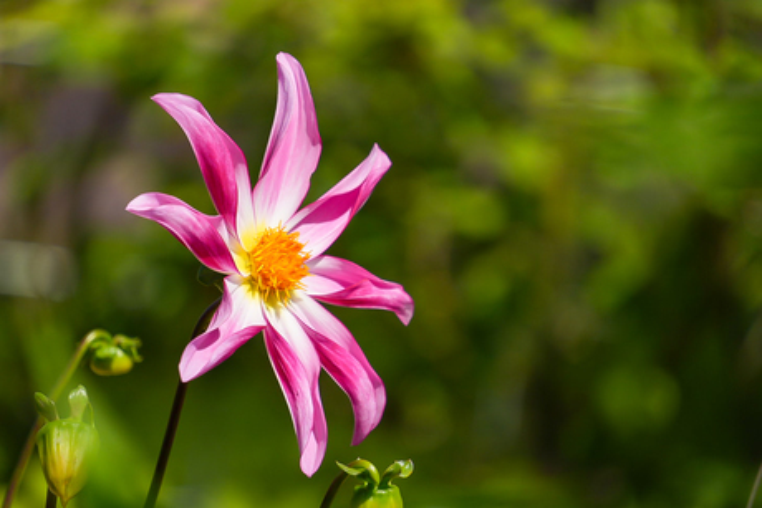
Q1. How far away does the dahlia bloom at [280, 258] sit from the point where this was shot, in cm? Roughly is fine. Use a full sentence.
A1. The dahlia bloom at [280, 258] lies at roughly 25 cm from the camera.

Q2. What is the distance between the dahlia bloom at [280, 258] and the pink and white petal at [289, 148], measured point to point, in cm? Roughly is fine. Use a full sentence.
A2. The vector from the dahlia bloom at [280, 258] to the pink and white petal at [289, 148] has a length of 3 cm.

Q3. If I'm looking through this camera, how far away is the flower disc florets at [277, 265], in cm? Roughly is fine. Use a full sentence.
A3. The range from the camera to the flower disc florets at [277, 265] is 25 cm.

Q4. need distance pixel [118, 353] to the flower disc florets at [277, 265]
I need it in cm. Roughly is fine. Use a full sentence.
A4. As the crow flies, pixel [118, 353] to the flower disc florets at [277, 265] is 4 cm.

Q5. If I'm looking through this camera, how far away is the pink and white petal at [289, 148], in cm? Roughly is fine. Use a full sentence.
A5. From the lens, the pink and white petal at [289, 148] is about 24 cm away.

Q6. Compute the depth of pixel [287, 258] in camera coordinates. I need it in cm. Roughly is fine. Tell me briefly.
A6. The camera is separated from pixel [287, 258] by 25 cm.

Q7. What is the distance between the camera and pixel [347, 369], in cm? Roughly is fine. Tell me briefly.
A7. Measured from the camera, pixel [347, 369] is 23 cm away.

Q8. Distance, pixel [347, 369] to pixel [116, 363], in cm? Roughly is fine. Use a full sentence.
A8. Measured in 3D, the distance from pixel [347, 369] to pixel [116, 363] is 5 cm.

